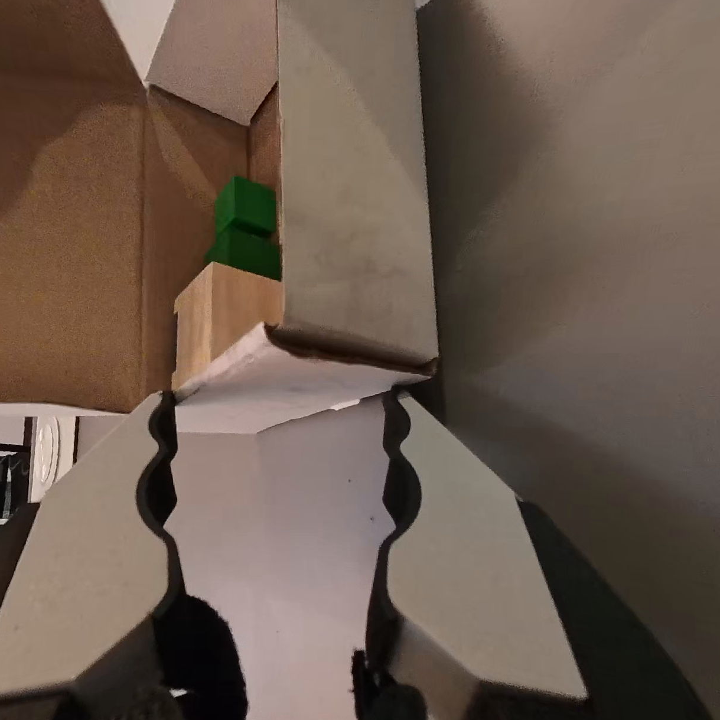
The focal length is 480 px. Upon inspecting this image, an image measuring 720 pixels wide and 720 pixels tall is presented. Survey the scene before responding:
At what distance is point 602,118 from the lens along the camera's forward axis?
0.136 meters

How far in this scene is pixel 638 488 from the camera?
0.358 feet

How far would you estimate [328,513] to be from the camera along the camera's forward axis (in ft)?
0.546

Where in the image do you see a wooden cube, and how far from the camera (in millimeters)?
(222, 317), 161 millimeters

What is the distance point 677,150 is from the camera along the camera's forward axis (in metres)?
0.123

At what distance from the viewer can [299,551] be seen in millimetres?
172

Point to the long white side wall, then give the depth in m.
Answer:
(352, 152), 0.127 m

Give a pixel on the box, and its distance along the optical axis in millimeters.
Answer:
(296,520), 176 millimeters

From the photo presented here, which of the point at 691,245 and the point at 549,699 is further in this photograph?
the point at 691,245

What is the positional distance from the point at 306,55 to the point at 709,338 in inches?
4.20

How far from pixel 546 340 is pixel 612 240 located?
0.082 ft

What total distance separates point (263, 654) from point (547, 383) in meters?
0.149

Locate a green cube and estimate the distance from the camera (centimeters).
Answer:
(243, 240), 19.4 centimeters

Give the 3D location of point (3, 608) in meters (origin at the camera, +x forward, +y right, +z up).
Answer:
(0.057, -0.052, -0.036)

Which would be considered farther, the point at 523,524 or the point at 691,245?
the point at 691,245

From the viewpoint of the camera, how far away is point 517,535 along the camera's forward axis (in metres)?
0.085

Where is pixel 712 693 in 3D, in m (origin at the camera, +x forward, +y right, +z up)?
(0.092, 0.065, -0.064)

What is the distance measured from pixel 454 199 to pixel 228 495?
0.151 meters

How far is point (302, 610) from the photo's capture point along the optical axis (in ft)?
0.540

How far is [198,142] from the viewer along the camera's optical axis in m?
0.211
